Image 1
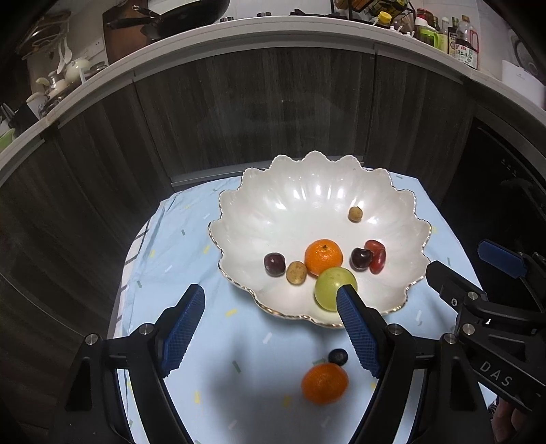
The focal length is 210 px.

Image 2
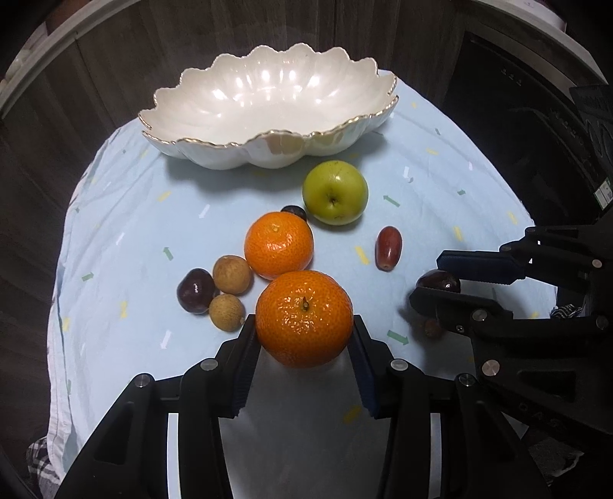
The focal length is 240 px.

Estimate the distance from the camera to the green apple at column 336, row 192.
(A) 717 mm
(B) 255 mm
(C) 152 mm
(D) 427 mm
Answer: (C) 152 mm
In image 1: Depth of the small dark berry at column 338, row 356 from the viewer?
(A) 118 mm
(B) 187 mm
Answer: (B) 187 mm
